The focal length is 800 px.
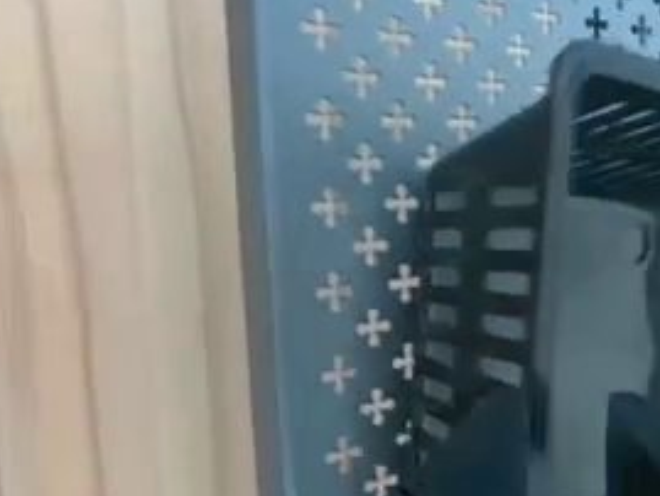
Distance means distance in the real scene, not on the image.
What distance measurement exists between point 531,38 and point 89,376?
175mm

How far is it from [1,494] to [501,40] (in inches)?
7.83

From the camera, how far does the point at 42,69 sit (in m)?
0.260

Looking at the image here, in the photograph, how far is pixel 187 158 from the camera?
279 millimetres

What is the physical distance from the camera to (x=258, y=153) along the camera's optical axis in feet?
0.477

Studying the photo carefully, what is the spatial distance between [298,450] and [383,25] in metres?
0.081

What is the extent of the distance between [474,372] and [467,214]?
2.7 cm

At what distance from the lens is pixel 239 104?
0.149 m

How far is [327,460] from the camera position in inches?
5.99

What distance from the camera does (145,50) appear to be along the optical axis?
272 millimetres

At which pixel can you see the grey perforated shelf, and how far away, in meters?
(315, 207), 0.149 meters

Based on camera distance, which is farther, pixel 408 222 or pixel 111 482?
pixel 111 482

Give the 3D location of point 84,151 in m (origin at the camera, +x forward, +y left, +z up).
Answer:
(0.265, 0.072, 0.029)

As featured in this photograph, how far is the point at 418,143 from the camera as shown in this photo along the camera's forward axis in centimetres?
15.8

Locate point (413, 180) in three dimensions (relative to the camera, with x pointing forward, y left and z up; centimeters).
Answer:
(15.8, -1.7, 1.3)

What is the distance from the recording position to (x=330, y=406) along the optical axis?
0.498ft

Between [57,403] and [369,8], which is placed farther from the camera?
[57,403]

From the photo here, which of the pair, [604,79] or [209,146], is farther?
[209,146]
